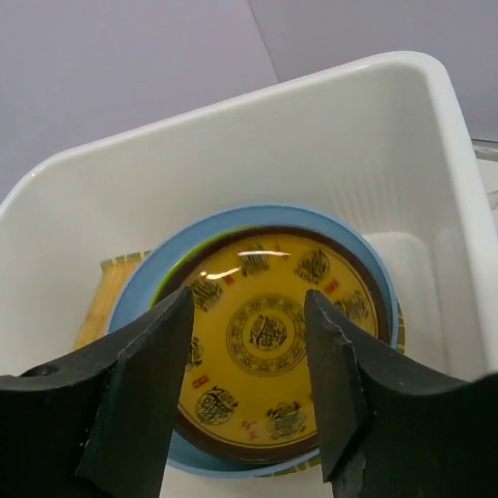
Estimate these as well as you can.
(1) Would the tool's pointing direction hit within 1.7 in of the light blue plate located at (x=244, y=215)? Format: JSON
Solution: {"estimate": false}
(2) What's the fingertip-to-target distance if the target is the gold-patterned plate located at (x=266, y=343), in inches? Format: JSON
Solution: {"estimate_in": 4.4}
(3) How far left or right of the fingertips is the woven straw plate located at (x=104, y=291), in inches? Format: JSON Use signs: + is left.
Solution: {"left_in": 5.8}
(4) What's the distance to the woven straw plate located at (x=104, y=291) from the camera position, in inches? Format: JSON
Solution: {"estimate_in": 15.1}
